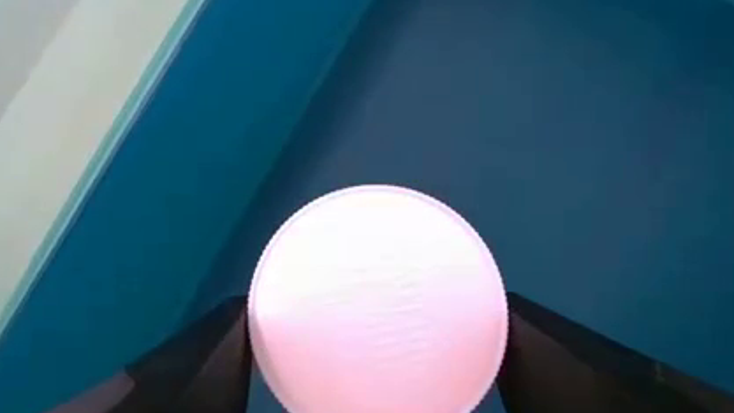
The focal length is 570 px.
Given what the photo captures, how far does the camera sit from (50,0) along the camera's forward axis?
199 mm

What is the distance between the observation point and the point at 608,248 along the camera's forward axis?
17.6 cm

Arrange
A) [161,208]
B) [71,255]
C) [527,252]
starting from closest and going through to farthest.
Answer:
1. [71,255]
2. [161,208]
3. [527,252]

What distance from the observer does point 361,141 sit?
0.184 m

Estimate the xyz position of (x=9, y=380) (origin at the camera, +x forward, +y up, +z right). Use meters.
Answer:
(0.120, -0.039, -0.081)

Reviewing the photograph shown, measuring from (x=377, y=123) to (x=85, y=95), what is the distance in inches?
4.09

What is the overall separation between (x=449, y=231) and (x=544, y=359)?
29mm

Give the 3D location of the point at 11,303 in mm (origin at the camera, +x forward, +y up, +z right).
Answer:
(114, -21, -76)

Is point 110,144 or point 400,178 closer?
point 110,144

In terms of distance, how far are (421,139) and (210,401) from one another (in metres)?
0.124

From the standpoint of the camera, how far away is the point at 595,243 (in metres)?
0.177

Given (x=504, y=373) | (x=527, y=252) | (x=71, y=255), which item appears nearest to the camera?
(x=504, y=373)

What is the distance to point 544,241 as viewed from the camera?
177 mm

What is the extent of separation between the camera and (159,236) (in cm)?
14.6

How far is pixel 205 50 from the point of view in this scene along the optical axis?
0.422 ft

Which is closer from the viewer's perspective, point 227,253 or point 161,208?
point 161,208

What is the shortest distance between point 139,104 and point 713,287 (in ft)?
0.542

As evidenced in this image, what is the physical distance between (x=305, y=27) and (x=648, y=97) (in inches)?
4.19

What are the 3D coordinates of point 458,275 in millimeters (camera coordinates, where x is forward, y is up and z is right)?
(105, -12, 16)

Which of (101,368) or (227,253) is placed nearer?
(101,368)

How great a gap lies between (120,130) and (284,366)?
6.1cm

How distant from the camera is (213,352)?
7.8cm

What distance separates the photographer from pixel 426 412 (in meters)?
0.102
